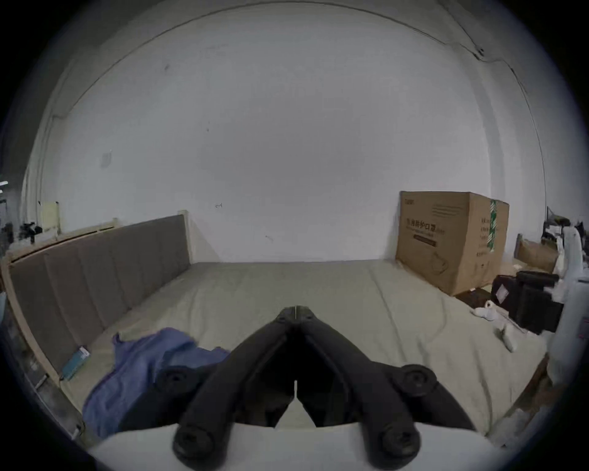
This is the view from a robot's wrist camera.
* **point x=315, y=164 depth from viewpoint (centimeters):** 103.2
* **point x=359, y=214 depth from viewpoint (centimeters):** 110.2
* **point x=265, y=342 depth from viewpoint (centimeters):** 7.1
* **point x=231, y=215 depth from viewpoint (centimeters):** 109.1
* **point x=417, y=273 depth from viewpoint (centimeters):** 86.9
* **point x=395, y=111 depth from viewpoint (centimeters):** 93.1
